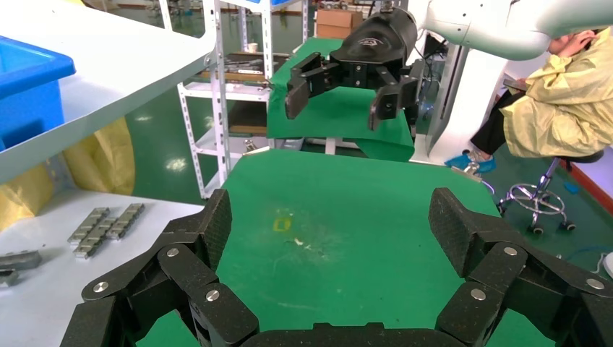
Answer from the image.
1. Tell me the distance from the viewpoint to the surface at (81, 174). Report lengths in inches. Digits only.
30.9
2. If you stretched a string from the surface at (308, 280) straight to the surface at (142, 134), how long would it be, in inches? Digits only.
90.1
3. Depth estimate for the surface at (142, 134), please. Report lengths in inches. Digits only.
92.7
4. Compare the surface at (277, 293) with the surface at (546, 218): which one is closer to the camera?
surface at (277, 293)
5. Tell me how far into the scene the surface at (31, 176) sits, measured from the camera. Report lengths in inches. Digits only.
26.8
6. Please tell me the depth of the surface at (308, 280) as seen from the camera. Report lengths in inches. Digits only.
19.5
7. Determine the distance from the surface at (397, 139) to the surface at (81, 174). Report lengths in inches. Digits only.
43.9
